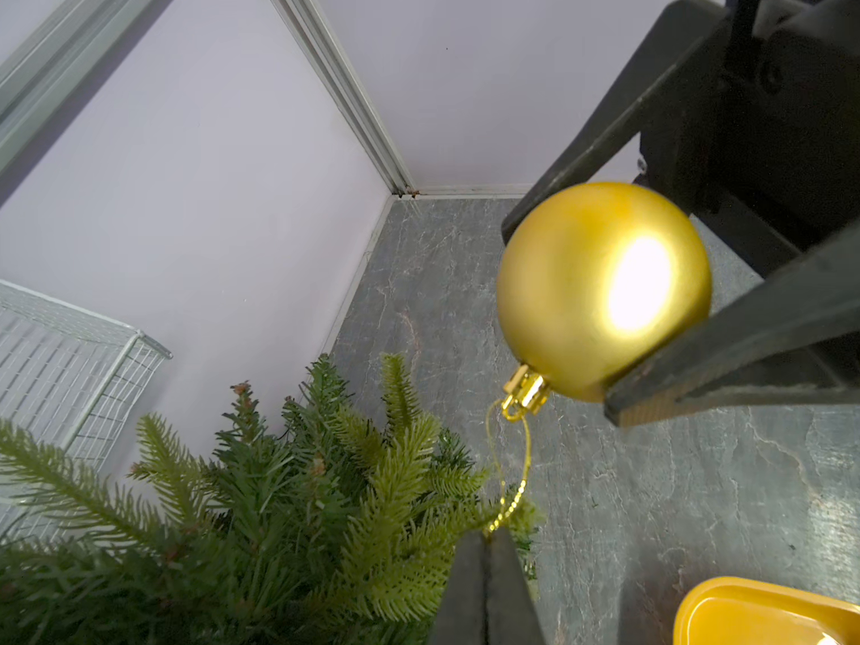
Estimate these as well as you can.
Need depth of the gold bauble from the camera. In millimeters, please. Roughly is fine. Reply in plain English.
About 83 mm from the camera.
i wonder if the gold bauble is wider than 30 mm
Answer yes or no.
yes
